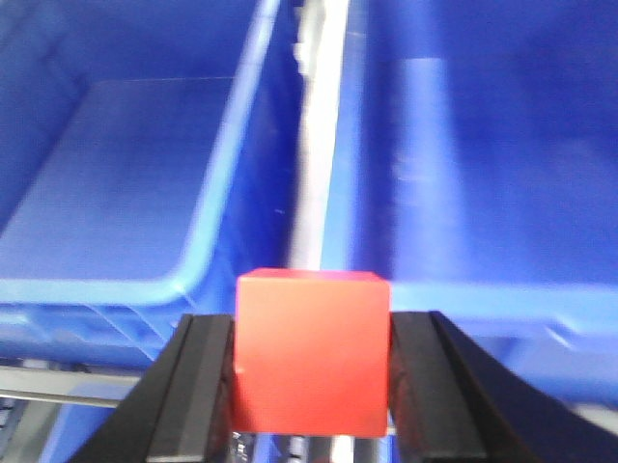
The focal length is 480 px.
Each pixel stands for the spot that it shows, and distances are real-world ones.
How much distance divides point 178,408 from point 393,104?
54.7cm

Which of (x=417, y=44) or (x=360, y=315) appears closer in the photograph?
(x=360, y=315)

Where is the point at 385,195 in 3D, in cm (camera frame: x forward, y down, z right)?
(49.6, -2.1, 8.0)

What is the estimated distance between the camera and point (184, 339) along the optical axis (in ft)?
0.32

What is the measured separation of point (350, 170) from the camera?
303 millimetres

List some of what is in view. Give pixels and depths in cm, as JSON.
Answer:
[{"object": "red cube", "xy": [311, 352], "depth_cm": 10.0}]

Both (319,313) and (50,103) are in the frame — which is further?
(50,103)

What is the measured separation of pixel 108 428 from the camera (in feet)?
0.24

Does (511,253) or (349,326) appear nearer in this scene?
(349,326)

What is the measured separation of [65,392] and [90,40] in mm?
438

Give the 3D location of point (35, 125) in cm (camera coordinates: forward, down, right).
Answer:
(57.1, -10.6, -32.4)

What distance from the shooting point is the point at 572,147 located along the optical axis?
503mm

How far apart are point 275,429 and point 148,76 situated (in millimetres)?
642

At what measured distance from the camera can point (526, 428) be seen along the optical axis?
0.07 meters

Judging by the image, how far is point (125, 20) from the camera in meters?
0.59

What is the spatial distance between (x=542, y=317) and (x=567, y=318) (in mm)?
11

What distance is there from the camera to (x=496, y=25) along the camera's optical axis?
585 mm

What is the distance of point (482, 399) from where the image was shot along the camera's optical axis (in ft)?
0.25
